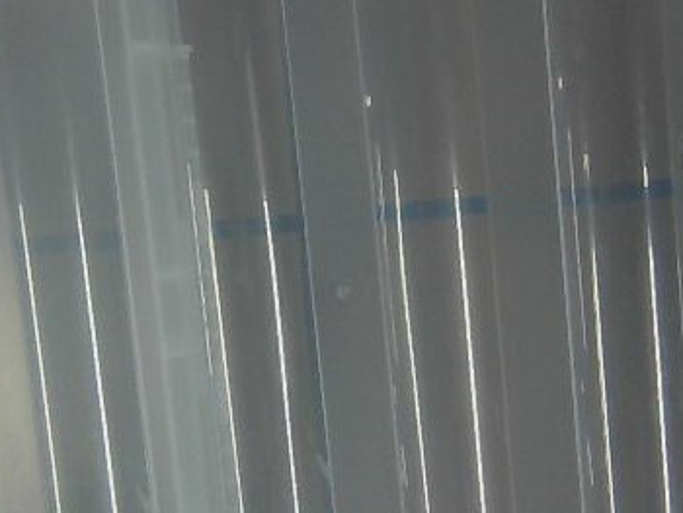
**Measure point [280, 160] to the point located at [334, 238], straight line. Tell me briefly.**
5.1 cm

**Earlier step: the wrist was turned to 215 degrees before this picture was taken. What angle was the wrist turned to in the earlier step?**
The wrist was turned to 215 degrees.

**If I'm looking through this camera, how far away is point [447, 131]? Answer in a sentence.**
It's about 48.2 cm away.

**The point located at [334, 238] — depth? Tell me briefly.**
Approximately 48.6 cm.

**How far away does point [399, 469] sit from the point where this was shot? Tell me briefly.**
Depth: 50.5 cm.

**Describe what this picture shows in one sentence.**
A dim, slightly blurry close view of shiny grey upright columns with bright streaks of reflected light and a blue band across each of them.

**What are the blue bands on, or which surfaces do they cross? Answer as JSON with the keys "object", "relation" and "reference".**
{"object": "blue bands", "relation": "on", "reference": "shiny upright grey columns"}

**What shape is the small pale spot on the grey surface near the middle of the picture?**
Small and round

